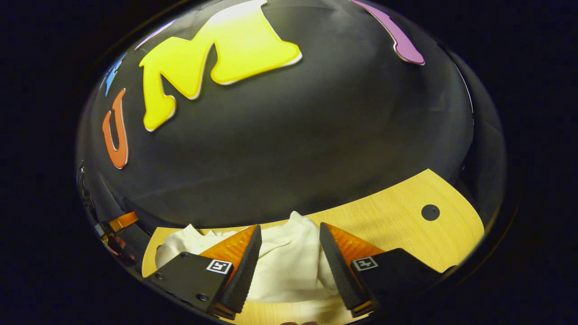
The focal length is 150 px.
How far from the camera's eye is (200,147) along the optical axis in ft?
0.802

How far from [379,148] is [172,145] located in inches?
17.85

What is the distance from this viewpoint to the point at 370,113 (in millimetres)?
232

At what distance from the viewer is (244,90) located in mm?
199

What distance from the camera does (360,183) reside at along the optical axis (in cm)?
32.0

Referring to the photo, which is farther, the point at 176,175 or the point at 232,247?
the point at 176,175

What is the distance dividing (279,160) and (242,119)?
4.33 inches

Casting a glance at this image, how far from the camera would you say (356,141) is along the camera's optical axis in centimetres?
26.2

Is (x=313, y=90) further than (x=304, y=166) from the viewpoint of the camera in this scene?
No

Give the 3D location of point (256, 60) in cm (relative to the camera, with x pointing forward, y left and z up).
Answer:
(16.9, 5.3, 19.4)

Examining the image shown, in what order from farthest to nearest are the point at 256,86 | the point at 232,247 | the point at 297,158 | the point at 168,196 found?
the point at 168,196, the point at 297,158, the point at 256,86, the point at 232,247

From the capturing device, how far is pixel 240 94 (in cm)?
20.2

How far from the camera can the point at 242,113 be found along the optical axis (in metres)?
0.220

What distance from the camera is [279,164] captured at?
0.276 metres

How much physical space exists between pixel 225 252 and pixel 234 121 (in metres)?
0.220

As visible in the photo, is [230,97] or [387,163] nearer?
[230,97]

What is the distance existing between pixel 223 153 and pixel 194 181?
122mm

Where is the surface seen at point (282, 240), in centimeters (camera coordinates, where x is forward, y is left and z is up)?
(28.7, 1.5, -18.9)

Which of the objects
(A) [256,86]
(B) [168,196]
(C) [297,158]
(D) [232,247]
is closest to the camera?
(D) [232,247]

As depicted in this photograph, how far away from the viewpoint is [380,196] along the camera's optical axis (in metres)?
0.324

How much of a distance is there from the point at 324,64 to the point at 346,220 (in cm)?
36.7

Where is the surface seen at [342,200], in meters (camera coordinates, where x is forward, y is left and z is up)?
(0.344, -0.135, -0.098)

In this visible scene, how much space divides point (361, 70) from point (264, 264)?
1.531 ft
